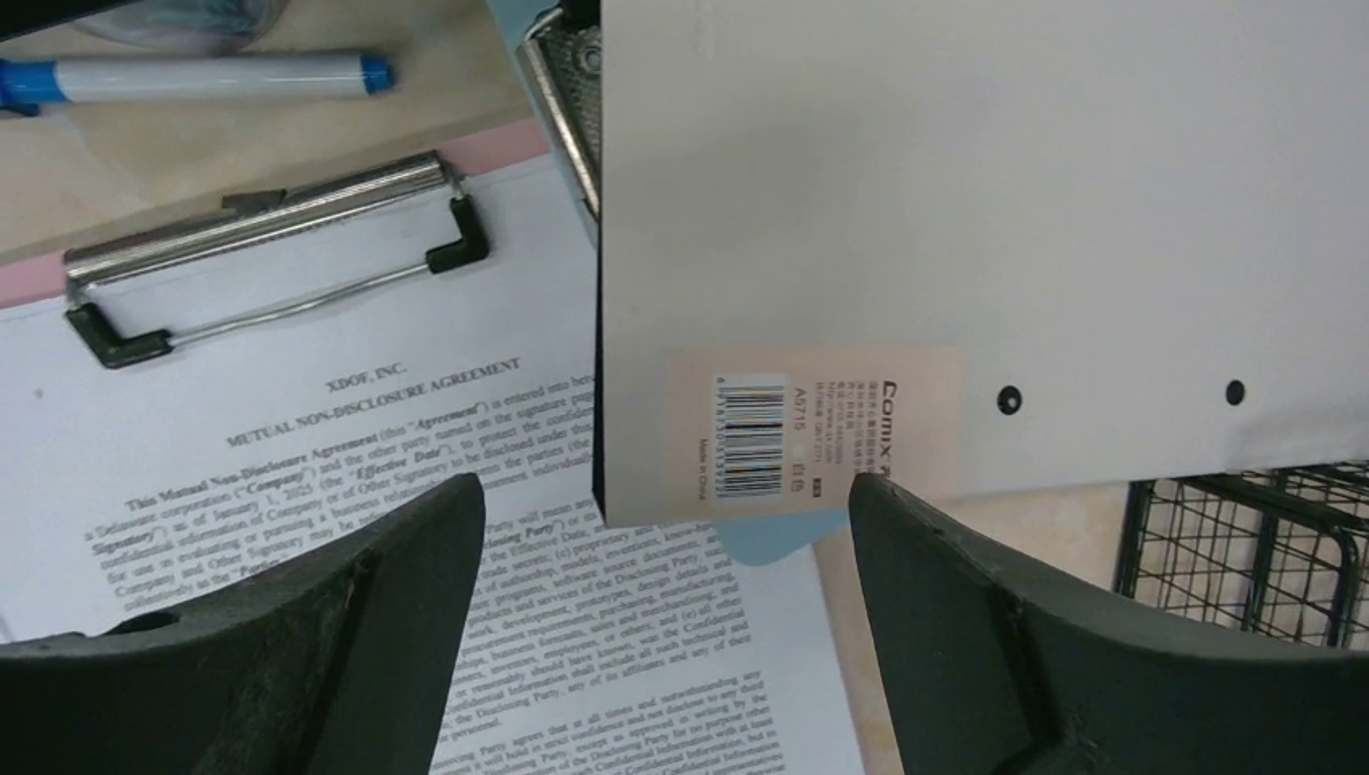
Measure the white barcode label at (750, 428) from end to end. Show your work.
Real size ≈ 3.0 cm
Edges: (750, 375), (750, 499)
Apparent size = 499 - 375 = 124 px
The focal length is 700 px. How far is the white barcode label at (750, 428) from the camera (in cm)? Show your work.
Depth = focal length · real size / apparent size = 700 · 3.0 / 124 = 16.9 cm
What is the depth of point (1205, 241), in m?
0.207
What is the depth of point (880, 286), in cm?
17.4
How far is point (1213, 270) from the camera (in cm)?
20.9
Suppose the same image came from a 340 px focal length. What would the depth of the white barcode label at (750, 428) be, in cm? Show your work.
Depth = focal length · real size / apparent size = 340 · 3.0 / 124 = 8.2 cm
